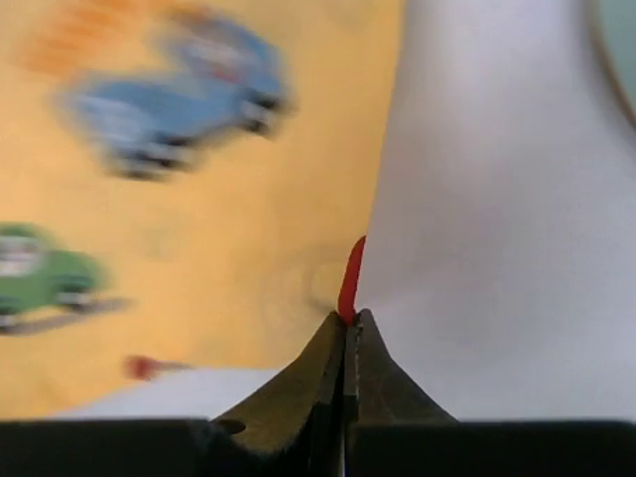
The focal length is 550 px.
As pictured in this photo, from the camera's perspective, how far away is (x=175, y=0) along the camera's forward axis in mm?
210

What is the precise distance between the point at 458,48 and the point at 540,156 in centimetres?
5.2

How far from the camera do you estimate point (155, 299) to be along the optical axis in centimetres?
27.3

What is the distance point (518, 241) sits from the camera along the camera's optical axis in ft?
0.739

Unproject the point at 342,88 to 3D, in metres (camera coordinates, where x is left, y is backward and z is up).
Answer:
(-0.010, -0.212, 0.057)

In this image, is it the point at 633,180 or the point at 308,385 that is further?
the point at 633,180

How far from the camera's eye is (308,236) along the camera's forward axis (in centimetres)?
24.0

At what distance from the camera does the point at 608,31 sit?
0.590 ft

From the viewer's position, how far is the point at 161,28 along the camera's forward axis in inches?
8.51

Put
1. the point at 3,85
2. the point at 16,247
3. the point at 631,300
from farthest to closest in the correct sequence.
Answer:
the point at 16,247 → the point at 3,85 → the point at 631,300

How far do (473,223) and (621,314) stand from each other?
7.5 cm

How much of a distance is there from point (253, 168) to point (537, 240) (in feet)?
0.398

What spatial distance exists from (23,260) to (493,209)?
227 millimetres

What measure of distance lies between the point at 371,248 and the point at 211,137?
0.084 metres

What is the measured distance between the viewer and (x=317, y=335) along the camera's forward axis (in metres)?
0.124

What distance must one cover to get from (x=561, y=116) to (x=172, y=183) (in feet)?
0.524

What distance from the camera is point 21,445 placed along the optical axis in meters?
0.035

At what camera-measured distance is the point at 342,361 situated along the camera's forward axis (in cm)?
10.7

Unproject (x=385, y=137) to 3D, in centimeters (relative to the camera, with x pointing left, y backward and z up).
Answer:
(-2.8, -22.4, 4.1)

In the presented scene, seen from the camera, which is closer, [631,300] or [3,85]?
[631,300]

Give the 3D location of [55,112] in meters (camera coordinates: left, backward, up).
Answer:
(0.110, -0.244, 0.053)

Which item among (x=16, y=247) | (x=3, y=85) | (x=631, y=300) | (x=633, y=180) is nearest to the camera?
(x=633, y=180)

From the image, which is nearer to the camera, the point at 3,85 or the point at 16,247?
the point at 3,85
